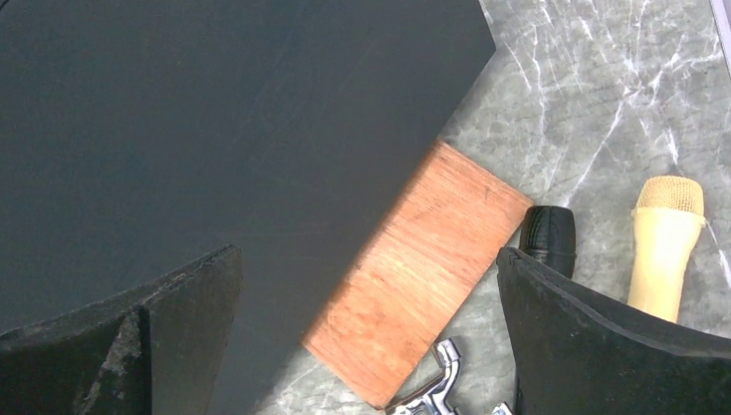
- Is point (130,258) further back in the scene than point (653,121)?
= Nope.
- How much deeper does point (596,139) sit in the image than point (73,356)? In cm, please. Just the number.
= 30.6
- Next: point (306,96) or point (405,273), which is closer to the camera?
= point (306,96)
- How far does the camera sit from point (663,5)? In cm, please. Just the number.
= 39.0
